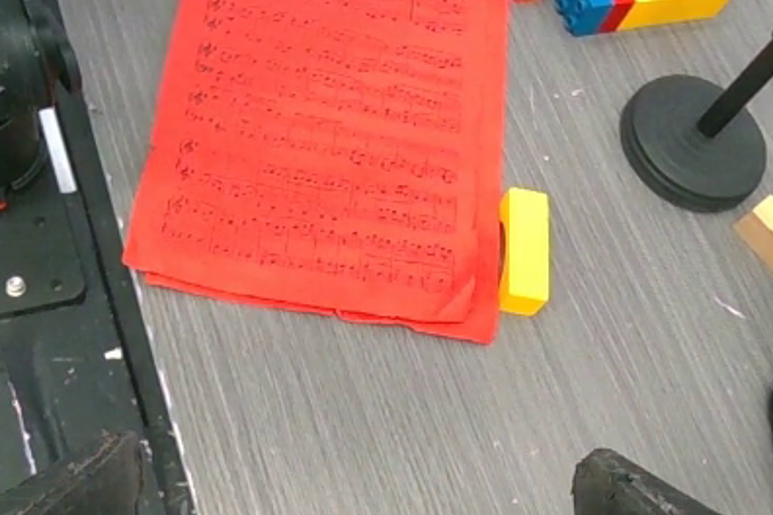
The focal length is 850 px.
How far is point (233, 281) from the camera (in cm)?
48.8
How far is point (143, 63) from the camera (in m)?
0.529
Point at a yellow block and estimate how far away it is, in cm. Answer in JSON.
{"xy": [522, 289], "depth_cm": 50.5}
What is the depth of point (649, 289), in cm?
55.8
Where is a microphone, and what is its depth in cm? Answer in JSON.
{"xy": [690, 133], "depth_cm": 59.3}
